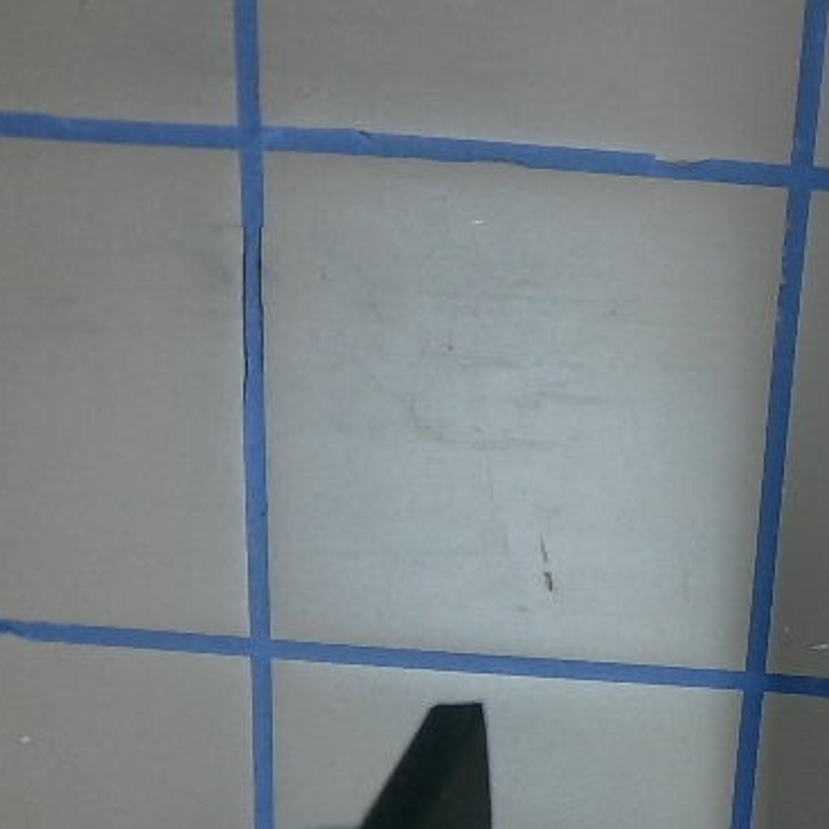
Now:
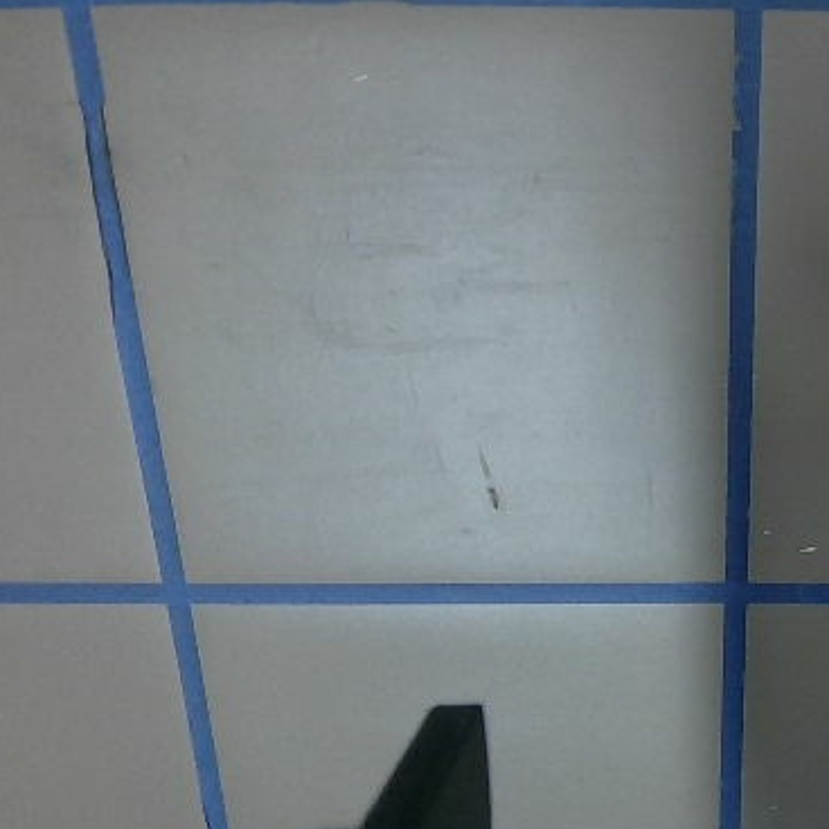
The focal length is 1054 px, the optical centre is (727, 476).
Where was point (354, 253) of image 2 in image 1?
[454, 363]
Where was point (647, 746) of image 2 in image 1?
[664, 820]
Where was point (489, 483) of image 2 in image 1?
[546, 567]
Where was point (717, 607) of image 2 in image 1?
[737, 693]
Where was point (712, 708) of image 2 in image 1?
[726, 787]
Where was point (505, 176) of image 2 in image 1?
[587, 309]
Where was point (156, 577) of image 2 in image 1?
[245, 632]
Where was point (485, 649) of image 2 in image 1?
[526, 718]
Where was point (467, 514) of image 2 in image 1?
[524, 594]
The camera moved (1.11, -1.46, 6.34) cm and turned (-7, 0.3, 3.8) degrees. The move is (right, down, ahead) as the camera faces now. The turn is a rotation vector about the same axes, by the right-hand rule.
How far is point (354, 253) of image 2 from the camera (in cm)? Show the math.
In image 1: (454, 363)
Lens distortion: small
With the camera's turn undone = (454, 363) rotated by (7, -0.3, -3.8) degrees = (431, 249)
Shift in x = 431 - 354 = 77 px
Pixels from centre = 431 - 727 = -296 px
Depth = (focal length · move right - pixels from centre · move ahead) / shift = (1054 · 1.11 - (-296) · 6.34) / 77 = (1169.94 - (-1876.64)) / 77 = 3046.58 / 77 = 39.6 cm
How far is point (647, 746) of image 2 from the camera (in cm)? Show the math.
In image 1: (664, 820)
Lens distortion: small
With the camera's turn undone = (664, 820) rotated by (7, -0.3, -3.8) degrees = (679, 686)
Shift in y = 686 - 746 = -60 px
Pixels from centre = 686 - 476 = 210 px
Depth = (focal length · move down - pixels from centre · move ahead) / shift = (1054 · (-1.46) - 210 · 6.34) / (-60) = (-1538.84 - 1331.4) / (-60) = -2870.24 / (-60) = 47.8 cm
